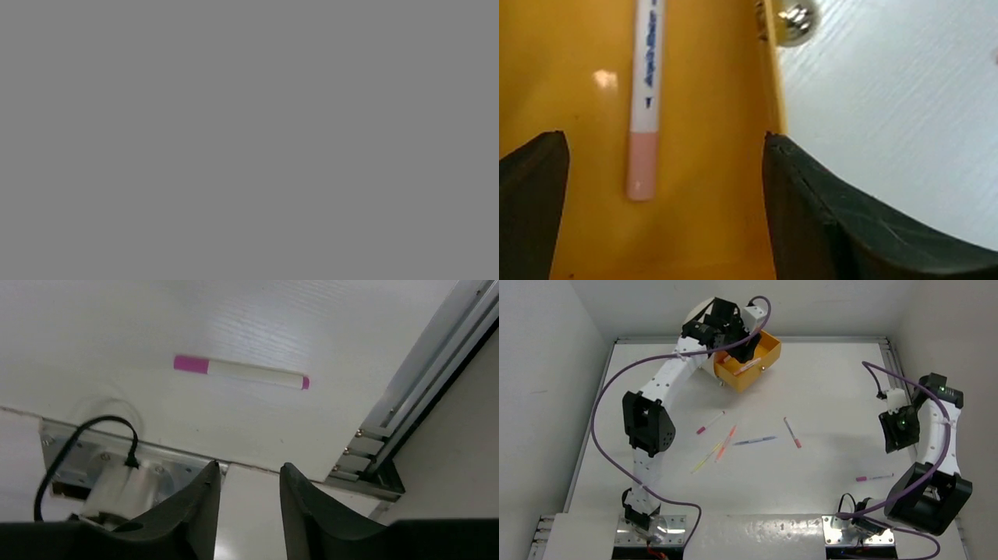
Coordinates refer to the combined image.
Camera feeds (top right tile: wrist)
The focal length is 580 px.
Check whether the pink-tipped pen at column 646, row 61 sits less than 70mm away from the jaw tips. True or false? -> false
